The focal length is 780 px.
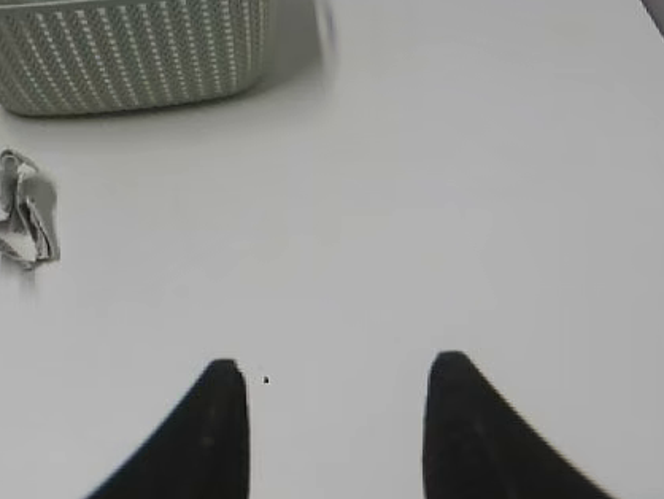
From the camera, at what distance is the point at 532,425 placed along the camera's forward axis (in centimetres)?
35.1

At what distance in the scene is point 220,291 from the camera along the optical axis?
0.406 metres

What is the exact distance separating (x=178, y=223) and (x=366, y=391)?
0.148 meters

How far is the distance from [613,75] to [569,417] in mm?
239

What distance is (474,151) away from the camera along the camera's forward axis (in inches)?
17.94

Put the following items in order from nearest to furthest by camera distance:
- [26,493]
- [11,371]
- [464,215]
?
1. [26,493]
2. [11,371]
3. [464,215]

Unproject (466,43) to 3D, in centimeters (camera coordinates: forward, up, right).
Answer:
(51.5, 13.6, 8.9)

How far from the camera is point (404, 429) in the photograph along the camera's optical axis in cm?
35.3

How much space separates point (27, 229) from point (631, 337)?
1.055 feet

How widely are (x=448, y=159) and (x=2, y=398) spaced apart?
0.268 metres

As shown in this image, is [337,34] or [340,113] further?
[337,34]

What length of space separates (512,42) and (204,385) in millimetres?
456

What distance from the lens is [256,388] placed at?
1.214ft

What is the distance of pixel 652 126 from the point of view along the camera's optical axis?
0.460 m

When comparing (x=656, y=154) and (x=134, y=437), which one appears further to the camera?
(x=656, y=154)

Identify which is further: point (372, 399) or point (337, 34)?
point (337, 34)

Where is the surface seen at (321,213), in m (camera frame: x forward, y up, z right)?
(0.434, 0.020, -0.006)

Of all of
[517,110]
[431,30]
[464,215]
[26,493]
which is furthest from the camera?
[431,30]

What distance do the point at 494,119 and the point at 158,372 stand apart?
0.810 ft

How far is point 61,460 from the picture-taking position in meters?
0.355

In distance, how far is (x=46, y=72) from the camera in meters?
0.457

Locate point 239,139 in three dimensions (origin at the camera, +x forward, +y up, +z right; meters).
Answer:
(0.475, 0.067, -0.056)

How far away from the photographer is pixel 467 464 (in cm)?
9.2
